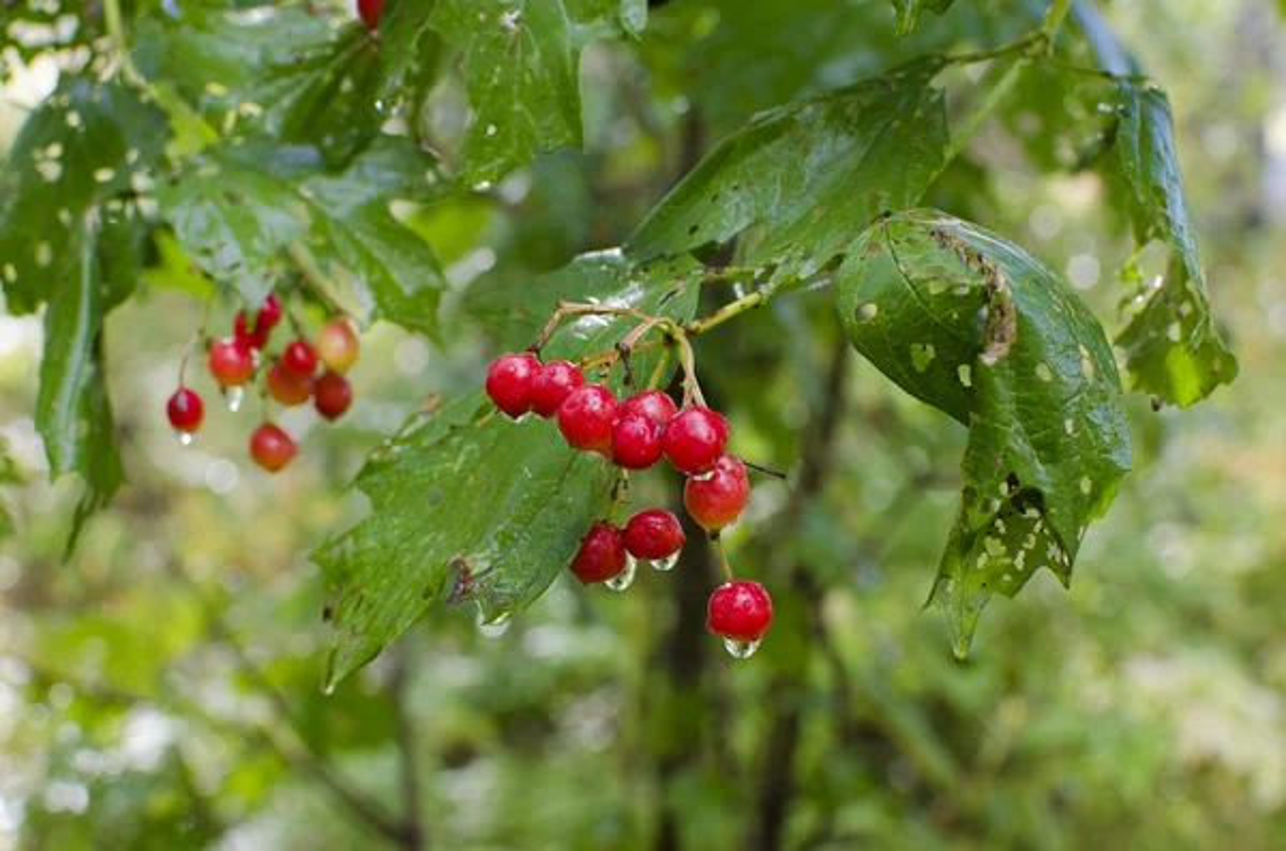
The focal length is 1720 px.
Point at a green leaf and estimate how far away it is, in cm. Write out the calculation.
Position in the image: (995, 391)
Edge pixels: (926, 211), (1064, 579)
Span in the image = sqrt((1064 - 926)^2 + (579 - 211)^2) = 393 px
True span: about 5.7 cm
Depth = focal length * true span / span in the image = 1720 * 5.7 / 393 = 24.9 cm
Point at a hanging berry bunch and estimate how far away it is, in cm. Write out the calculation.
Position in the image: (641, 449)
Edge pixels: (551, 320), (757, 646)
Span in the image = sqrt((757 - 551)^2 + (646 - 320)^2) = 386 px
True span: about 5.7 cm
Depth = focal length * true span / span in the image = 1720 * 5.7 / 386 = 25.4 cm
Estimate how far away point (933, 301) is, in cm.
25.0
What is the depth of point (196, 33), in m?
0.334
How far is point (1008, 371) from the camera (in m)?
0.245
